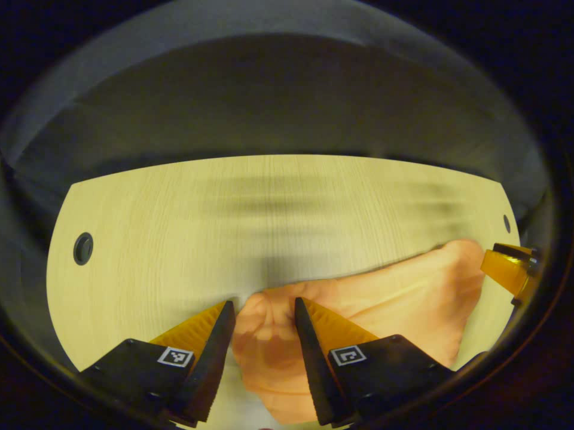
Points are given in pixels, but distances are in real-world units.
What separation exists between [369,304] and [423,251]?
0.462 ft

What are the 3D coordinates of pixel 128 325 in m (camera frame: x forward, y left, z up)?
(0.158, 0.225, -0.186)

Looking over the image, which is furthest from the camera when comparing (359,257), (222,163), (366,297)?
(222,163)

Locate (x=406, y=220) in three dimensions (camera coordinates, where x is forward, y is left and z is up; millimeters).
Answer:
(277, -203, -8)

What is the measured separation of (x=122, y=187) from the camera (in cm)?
27.1

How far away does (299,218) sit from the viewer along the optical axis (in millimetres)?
270

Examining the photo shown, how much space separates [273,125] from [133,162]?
0.254 meters

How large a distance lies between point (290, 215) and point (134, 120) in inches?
10.80

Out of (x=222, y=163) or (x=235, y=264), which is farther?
(x=222, y=163)

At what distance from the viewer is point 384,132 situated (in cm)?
24.3

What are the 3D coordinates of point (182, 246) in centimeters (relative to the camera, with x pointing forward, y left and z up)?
(23.4, 14.5, -5.0)

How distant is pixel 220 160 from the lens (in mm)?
301

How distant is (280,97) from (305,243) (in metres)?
0.210

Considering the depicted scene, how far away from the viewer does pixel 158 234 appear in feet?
0.782

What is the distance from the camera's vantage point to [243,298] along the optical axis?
208mm

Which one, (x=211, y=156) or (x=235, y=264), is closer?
(x=235, y=264)

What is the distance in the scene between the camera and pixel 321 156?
0.324m

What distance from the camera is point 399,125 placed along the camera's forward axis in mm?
220

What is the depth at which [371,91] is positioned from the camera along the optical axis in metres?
0.166

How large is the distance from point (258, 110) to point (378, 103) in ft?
0.503

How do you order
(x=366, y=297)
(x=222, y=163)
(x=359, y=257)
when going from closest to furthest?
(x=366, y=297) < (x=359, y=257) < (x=222, y=163)

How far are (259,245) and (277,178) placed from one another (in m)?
0.124

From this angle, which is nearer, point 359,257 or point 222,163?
point 359,257
